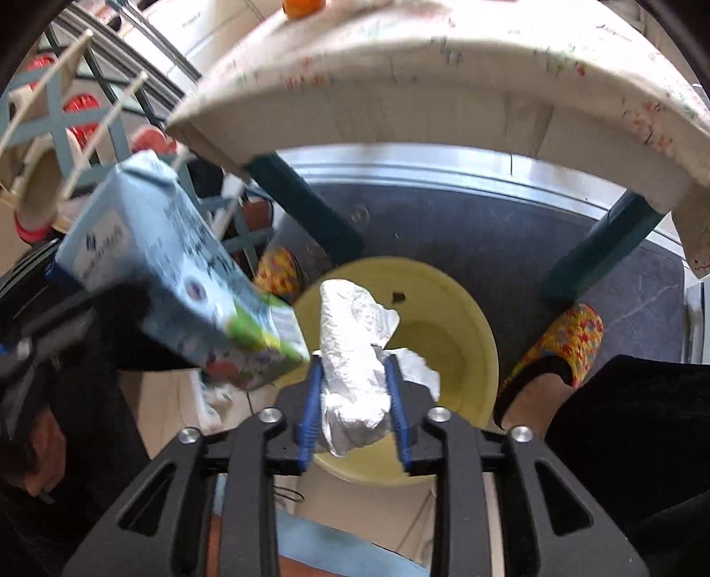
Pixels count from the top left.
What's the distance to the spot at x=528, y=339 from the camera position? 402 mm
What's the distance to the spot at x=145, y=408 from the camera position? 757 mm
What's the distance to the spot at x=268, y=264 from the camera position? 560 mm
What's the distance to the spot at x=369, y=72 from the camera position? 108 mm
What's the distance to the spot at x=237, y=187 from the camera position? 499 mm
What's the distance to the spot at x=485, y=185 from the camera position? 492 mm
